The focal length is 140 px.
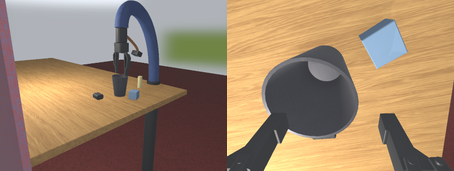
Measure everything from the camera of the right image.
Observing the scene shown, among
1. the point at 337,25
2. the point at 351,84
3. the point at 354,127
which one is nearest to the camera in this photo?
the point at 351,84

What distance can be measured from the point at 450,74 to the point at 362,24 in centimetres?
16.7

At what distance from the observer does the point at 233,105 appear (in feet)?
0.880

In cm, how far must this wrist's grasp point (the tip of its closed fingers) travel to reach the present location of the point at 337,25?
13.8

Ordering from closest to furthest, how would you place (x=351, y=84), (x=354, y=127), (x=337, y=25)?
(x=351, y=84) → (x=337, y=25) → (x=354, y=127)

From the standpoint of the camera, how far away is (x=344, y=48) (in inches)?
8.30

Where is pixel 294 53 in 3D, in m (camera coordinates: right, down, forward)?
(-0.071, -0.049, 0.218)

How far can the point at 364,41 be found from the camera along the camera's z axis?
0.164 m

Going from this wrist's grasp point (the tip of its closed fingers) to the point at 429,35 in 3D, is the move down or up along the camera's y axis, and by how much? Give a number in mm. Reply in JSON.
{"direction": "up", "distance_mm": 101}

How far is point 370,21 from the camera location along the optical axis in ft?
0.631

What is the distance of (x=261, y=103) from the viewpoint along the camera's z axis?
264 mm

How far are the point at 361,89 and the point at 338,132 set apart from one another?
11.5 cm

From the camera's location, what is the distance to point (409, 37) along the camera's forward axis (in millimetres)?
200

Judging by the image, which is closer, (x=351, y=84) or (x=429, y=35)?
(x=351, y=84)

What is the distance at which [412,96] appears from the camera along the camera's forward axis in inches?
9.69

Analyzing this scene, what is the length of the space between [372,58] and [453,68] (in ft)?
0.494

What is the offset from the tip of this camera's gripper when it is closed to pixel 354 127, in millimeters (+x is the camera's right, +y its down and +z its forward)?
(36, 57, 167)

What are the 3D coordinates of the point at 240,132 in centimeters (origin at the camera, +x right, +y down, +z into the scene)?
(-21.3, 9.9, 30.1)

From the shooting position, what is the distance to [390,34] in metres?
0.160

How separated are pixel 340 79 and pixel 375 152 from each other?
0.211 meters

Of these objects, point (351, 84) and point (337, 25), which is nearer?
point (351, 84)

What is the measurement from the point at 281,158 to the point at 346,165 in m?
0.157

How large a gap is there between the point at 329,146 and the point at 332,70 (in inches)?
7.21

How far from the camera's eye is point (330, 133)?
0.145 metres

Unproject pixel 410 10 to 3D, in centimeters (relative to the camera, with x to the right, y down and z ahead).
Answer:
(9.4, -10.1, 18.4)
